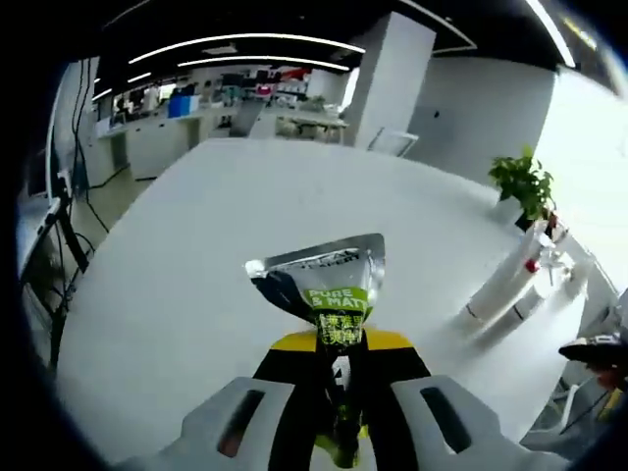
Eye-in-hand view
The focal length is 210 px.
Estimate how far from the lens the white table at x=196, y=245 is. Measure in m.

0.266 meters

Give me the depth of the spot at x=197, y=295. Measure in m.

0.205 meters

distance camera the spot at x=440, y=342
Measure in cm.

22.1 centimeters

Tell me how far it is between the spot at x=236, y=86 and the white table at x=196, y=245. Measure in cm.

515.6 centimeters

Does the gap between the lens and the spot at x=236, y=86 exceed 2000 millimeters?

Yes

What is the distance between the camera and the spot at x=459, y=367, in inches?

7.6 inches

